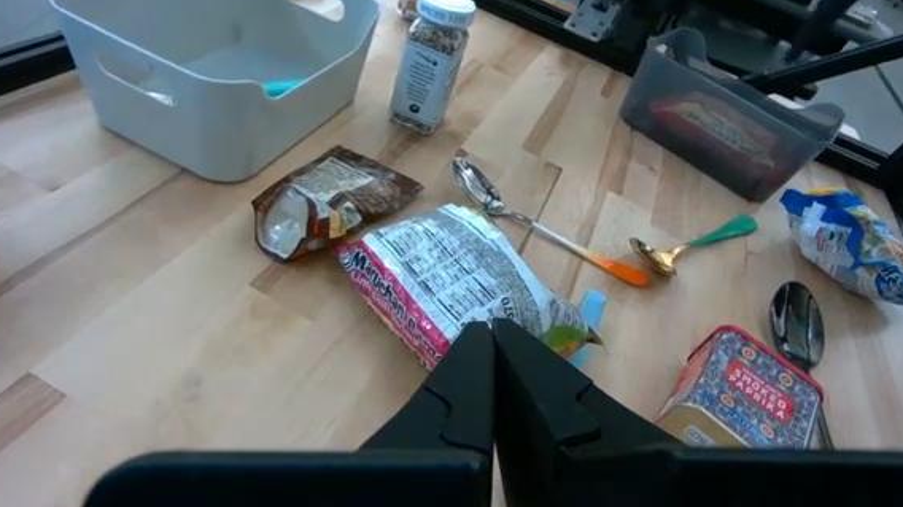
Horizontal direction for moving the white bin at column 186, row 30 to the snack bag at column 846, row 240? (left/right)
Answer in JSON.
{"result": "right"}
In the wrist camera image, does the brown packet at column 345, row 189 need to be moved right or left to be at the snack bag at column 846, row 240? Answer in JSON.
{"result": "right"}
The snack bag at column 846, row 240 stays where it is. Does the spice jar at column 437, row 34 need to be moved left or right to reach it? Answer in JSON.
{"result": "right"}
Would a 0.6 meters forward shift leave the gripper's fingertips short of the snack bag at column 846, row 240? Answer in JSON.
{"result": false}
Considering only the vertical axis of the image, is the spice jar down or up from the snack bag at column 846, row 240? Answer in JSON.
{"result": "up"}
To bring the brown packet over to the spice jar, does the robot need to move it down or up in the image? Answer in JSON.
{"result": "up"}
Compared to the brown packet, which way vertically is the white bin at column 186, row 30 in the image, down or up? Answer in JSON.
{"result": "up"}
